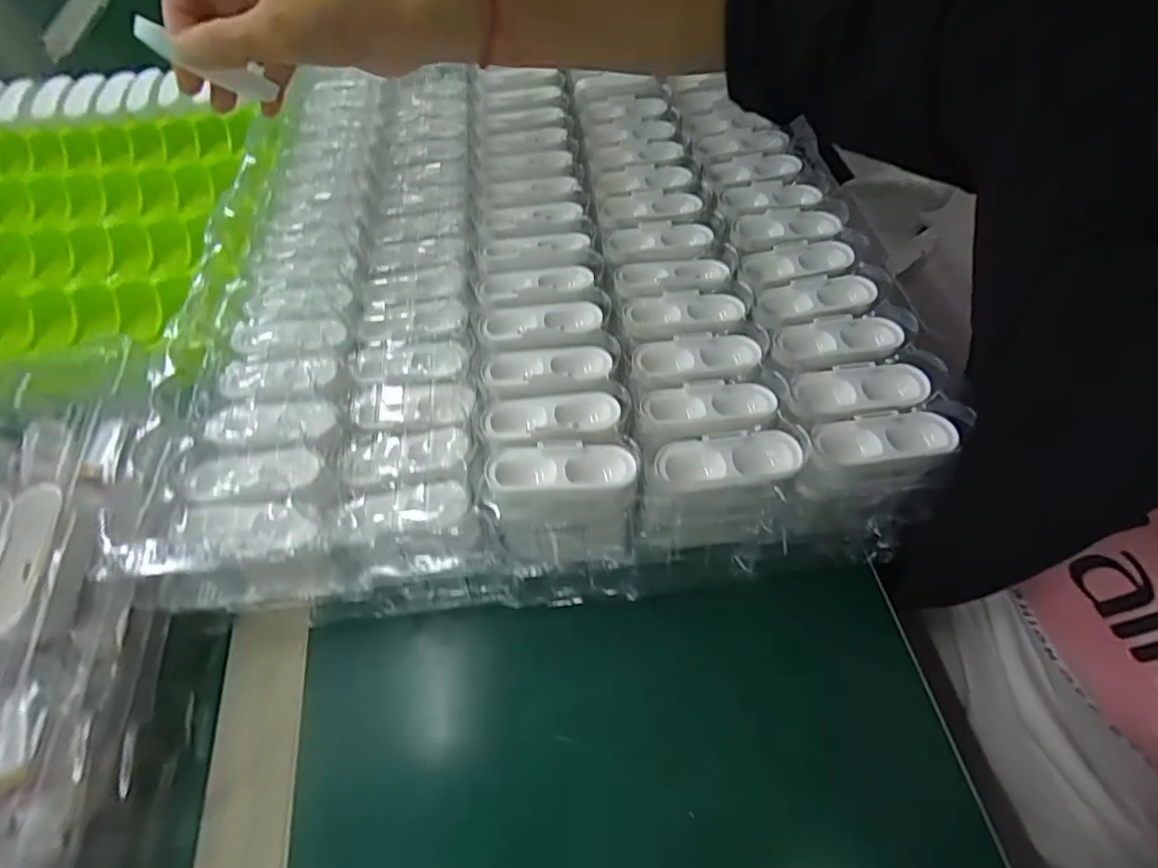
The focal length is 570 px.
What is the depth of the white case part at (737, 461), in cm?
25.8
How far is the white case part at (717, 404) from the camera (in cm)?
28.1
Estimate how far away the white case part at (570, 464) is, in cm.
25.6
